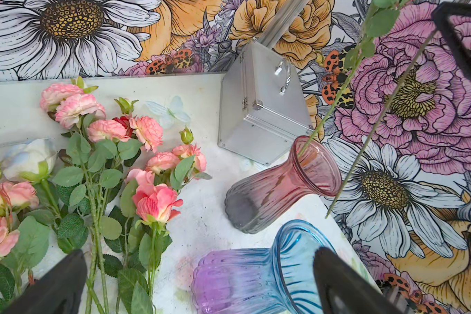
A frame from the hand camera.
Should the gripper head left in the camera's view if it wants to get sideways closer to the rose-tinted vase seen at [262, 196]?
No

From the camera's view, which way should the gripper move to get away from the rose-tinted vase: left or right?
Left

